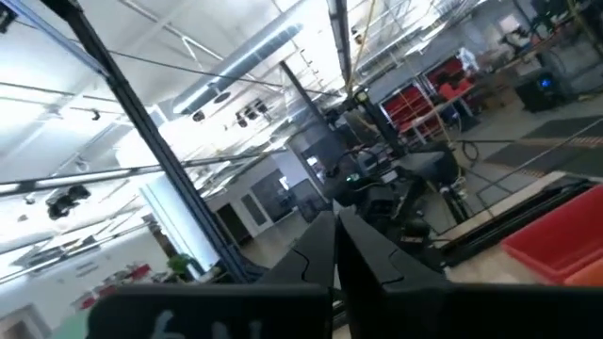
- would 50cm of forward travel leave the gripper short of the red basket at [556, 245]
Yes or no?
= No.
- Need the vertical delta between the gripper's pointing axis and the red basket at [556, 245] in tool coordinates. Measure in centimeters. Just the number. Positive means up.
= -18.1
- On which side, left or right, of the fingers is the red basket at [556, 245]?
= right
